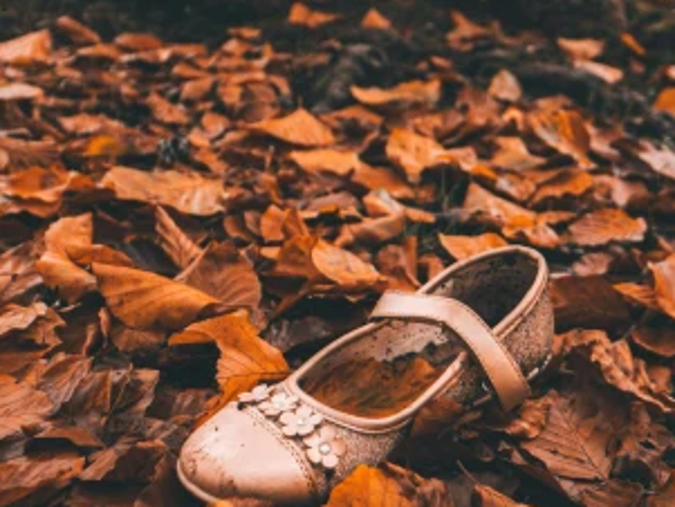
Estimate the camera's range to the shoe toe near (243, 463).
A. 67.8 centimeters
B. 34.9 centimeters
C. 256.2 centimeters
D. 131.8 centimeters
B
